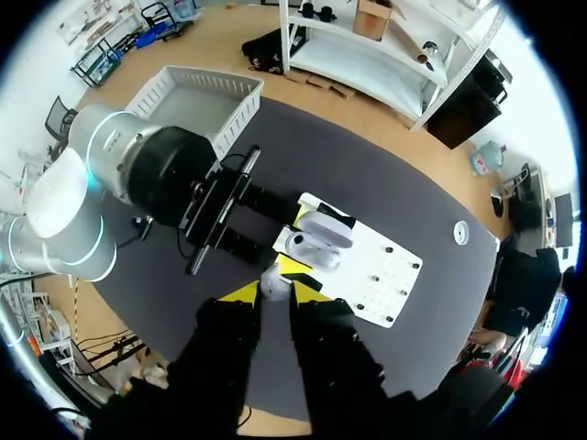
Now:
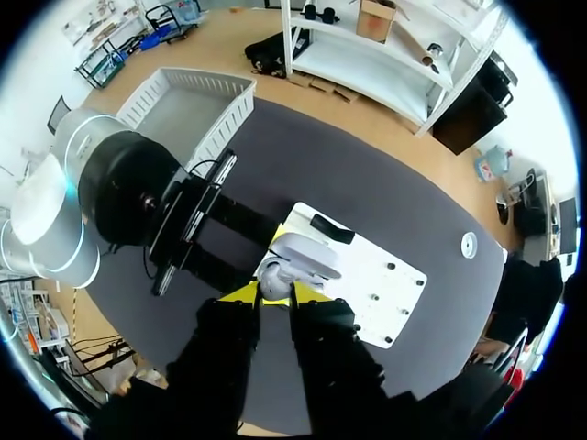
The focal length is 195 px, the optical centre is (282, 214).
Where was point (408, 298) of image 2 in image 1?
[406, 280]
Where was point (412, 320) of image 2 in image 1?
[410, 301]
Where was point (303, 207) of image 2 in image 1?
[308, 197]
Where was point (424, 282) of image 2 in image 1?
[419, 266]
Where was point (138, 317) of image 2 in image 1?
[149, 308]
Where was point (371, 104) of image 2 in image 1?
[366, 99]
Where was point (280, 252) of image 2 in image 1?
[304, 227]
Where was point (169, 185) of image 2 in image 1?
[207, 174]
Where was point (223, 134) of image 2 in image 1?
[233, 131]
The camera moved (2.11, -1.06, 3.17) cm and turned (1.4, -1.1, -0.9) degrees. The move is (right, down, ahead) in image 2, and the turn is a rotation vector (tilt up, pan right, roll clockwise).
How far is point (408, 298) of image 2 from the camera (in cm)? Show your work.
Same point in image 1: (406, 280)
Lens distortion: too large to triangulate
Estimated depth ≈ 27.8 cm
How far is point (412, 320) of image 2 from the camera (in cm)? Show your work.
Same point in image 1: (410, 301)
Lens distortion: too large to triangulate
Estimated depth ≈ 27.3 cm
